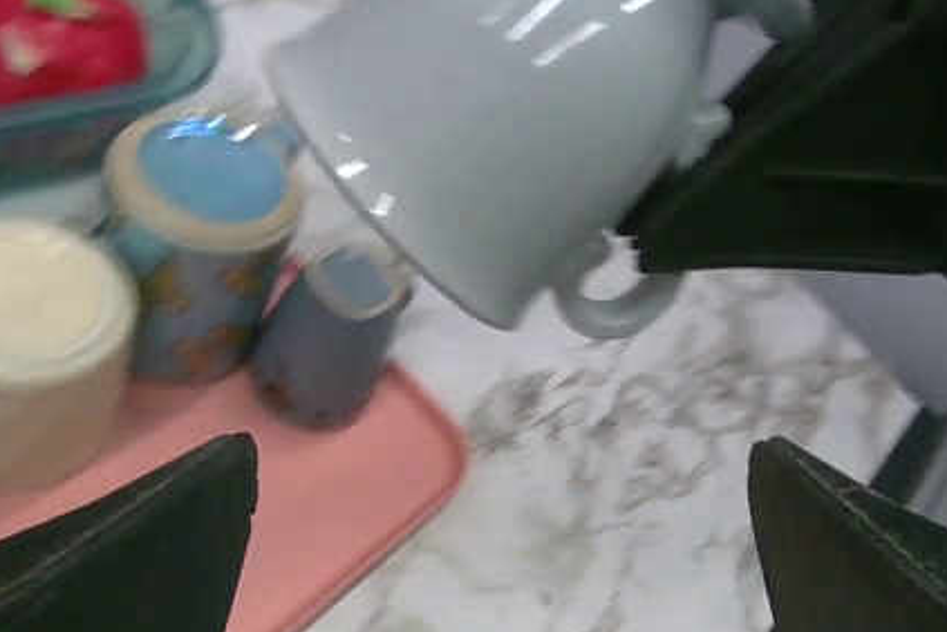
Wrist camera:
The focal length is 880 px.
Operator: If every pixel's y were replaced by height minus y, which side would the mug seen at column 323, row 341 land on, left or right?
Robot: left
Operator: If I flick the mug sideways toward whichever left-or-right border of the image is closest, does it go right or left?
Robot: left
